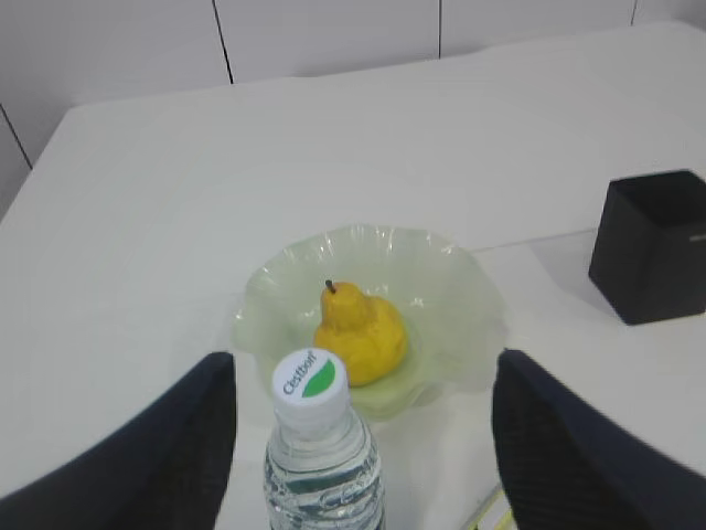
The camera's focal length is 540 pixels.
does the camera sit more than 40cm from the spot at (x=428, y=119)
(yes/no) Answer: Yes
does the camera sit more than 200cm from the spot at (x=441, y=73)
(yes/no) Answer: No
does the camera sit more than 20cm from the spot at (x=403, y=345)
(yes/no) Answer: Yes
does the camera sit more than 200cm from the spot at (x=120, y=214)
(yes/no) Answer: No
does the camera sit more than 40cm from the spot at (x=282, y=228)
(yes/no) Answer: Yes
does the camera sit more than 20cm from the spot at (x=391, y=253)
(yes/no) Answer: Yes
